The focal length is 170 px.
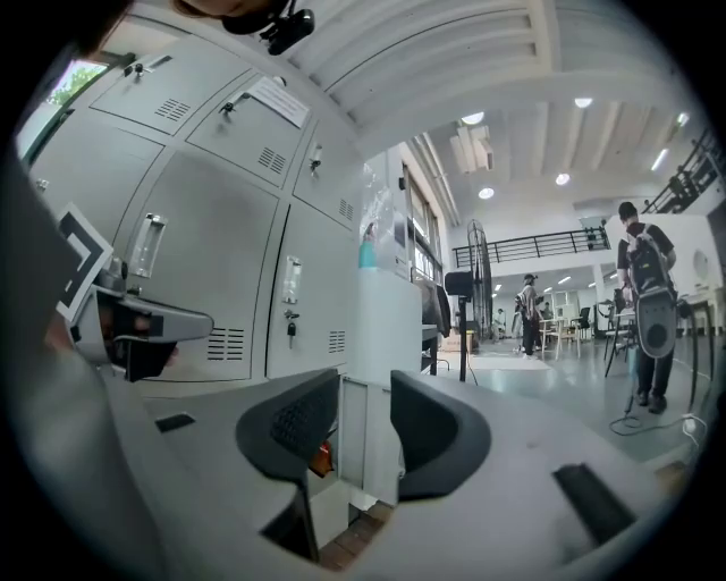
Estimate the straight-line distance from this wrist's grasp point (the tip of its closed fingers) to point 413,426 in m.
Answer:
0.052

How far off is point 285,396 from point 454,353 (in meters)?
4.372

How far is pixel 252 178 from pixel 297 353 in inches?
16.70

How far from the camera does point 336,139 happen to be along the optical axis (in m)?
0.564

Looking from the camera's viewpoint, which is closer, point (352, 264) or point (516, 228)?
point (352, 264)

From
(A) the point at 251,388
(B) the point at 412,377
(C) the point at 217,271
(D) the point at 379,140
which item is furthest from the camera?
(D) the point at 379,140

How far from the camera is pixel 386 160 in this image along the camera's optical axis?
6.727 ft

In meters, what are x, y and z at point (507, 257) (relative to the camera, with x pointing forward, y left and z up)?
(4.483, -4.601, 0.955)

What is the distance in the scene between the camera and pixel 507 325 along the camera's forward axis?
150.46 inches

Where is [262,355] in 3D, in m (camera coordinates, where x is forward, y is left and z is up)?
(0.315, 0.215, -0.146)

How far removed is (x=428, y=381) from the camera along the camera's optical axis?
3.33 inches

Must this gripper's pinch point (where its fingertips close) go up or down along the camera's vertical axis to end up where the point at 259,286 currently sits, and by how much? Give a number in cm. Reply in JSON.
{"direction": "up", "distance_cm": 5.3}

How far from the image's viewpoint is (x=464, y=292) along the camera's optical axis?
0.946m

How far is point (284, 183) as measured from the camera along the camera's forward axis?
384 millimetres

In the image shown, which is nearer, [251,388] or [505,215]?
[251,388]

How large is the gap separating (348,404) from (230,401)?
51.9cm

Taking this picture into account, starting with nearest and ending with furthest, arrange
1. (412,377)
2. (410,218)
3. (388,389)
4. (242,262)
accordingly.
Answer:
(412,377) → (242,262) → (388,389) → (410,218)

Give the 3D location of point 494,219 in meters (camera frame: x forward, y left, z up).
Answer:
(4.475, -4.153, 2.153)

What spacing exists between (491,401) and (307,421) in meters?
0.089

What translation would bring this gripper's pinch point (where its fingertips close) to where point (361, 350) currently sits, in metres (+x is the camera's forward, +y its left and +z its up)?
(0.450, 0.003, -0.162)

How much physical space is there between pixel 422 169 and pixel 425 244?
2013 millimetres

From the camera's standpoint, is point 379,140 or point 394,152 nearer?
point 379,140

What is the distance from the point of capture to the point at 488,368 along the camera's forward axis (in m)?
2.477

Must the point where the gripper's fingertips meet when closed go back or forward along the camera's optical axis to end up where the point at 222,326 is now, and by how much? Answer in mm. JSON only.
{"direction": "forward", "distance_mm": 153}

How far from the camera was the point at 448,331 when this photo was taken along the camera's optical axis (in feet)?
7.163

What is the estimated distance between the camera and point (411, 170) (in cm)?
382.8

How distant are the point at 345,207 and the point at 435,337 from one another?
57.81 inches
